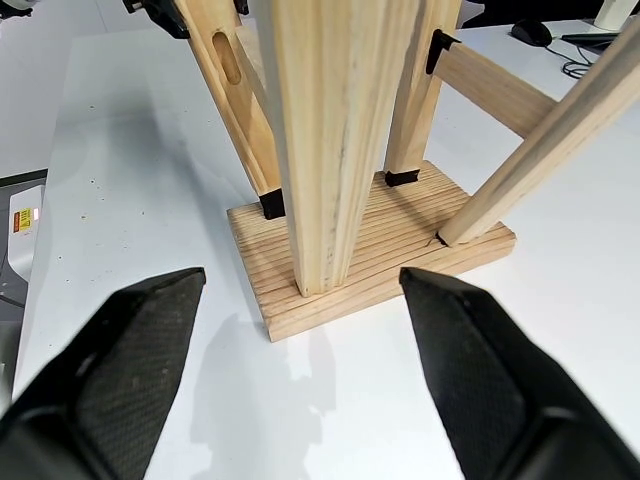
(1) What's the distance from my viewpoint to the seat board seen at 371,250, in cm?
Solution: about 25cm
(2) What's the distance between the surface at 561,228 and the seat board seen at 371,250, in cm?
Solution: about 21cm
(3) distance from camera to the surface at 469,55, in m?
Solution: about 0.18m
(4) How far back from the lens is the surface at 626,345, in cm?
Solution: about 22cm
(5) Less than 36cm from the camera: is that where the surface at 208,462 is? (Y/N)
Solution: Y
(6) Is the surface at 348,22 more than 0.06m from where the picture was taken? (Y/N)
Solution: Y
